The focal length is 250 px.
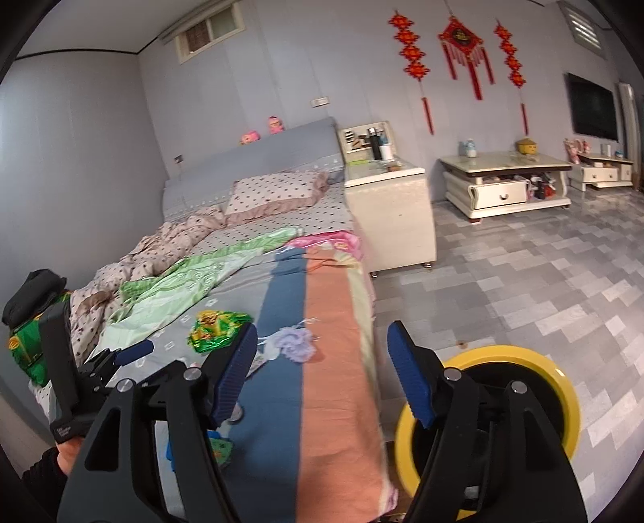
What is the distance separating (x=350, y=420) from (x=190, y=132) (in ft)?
9.68

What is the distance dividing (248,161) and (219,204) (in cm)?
48.1

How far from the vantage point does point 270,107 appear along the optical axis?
2.05 m

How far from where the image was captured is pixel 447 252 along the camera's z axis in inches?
59.82

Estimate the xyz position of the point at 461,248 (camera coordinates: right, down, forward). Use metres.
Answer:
(0.947, -0.087, 1.505)

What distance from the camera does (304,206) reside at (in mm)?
1649

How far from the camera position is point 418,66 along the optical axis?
1.68 m

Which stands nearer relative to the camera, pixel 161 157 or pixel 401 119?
pixel 401 119

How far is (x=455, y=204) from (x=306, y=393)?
2.19m

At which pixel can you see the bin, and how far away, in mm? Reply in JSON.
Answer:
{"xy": [488, 419], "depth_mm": 60}

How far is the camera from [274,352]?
47.9 centimetres

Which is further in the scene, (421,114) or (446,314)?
(421,114)

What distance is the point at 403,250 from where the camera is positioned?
1.39 metres

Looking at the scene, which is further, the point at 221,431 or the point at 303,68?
the point at 303,68

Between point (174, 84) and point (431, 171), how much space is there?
9.943ft

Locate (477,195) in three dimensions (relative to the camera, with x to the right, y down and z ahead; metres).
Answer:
(1.205, -0.515, 1.614)

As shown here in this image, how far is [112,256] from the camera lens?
1612mm

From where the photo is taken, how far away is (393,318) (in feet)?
3.83
